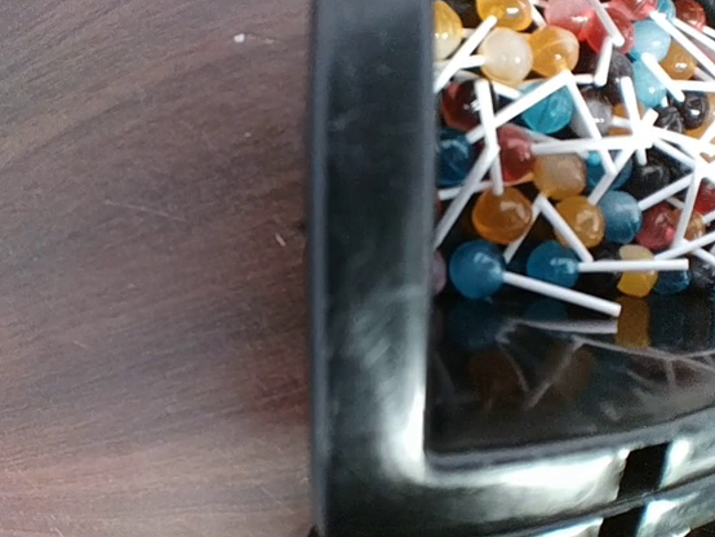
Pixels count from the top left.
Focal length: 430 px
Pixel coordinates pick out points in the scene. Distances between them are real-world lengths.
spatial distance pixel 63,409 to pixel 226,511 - 2.4 inches.
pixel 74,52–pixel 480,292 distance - 5.2 inches.
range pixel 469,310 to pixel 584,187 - 1.7 inches.
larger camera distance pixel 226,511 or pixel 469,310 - Pixel 226,511.
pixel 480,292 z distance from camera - 4.0 inches.
